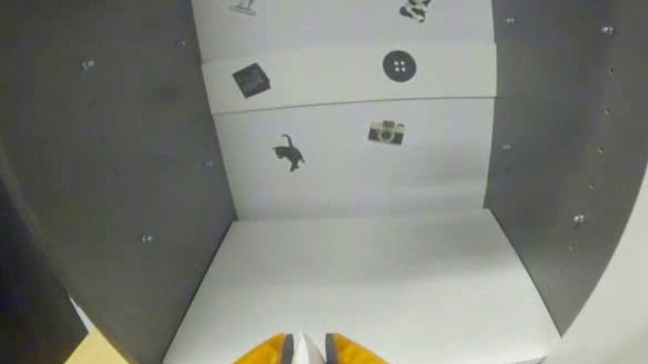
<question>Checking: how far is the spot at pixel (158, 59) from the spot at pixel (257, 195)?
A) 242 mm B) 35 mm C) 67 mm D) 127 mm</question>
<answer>A</answer>
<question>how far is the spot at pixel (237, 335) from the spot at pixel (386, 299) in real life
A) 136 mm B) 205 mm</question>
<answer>A</answer>
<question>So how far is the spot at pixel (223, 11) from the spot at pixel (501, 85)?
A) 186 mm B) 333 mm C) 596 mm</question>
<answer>B</answer>
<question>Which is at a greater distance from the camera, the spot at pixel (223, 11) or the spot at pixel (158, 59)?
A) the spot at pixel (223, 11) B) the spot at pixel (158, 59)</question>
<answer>A</answer>
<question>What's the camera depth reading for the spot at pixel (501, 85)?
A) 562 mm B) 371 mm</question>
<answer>B</answer>
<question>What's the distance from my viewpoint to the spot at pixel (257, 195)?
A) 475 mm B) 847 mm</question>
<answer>A</answer>
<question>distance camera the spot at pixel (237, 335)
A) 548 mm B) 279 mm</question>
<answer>B</answer>
